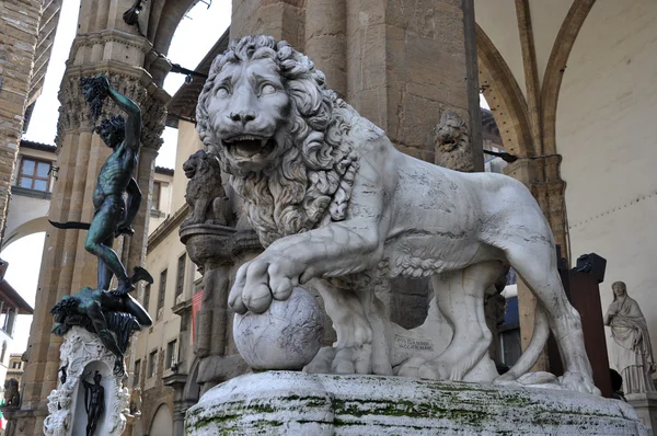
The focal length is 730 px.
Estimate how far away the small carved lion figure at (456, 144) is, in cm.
362.1
